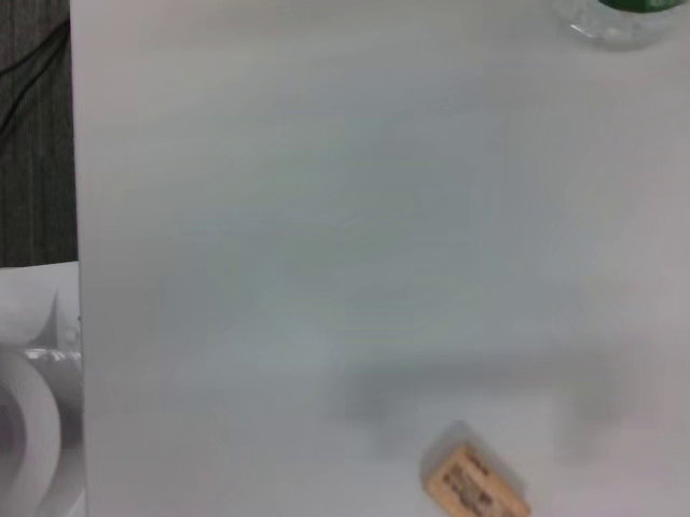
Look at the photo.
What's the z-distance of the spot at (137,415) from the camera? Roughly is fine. It's about 24 cm away.
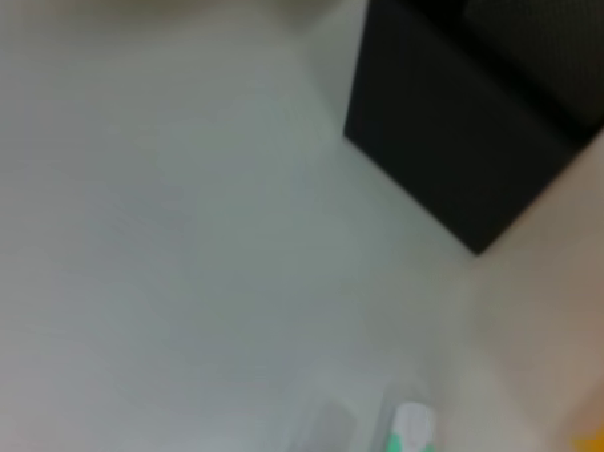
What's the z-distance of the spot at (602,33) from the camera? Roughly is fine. It's about 26 cm away.
